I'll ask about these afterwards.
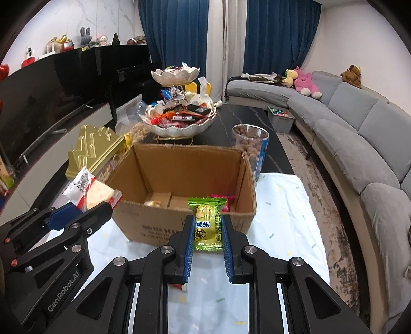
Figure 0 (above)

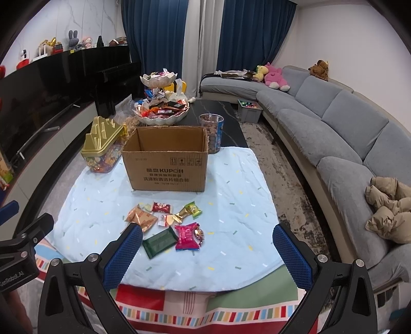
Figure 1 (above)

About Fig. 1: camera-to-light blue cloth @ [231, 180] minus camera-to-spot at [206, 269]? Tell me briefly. 21.9 cm farther.
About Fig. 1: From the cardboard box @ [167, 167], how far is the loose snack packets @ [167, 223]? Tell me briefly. My estimate is 15.1 cm.
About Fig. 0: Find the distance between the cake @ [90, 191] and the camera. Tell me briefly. 12.5 cm from the camera.
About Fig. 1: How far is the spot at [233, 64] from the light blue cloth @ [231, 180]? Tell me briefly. Just about 264.9 cm.
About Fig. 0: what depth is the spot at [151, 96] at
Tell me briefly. The camera is 198.0 cm from the spot at [151, 96].
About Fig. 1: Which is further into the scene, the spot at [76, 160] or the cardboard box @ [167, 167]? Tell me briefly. The farther one is the spot at [76, 160].
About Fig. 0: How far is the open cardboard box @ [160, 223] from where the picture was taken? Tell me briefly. Roughly 21.9 cm from the viewpoint.
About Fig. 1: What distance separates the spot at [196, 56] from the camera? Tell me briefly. Around 207.8 cm.
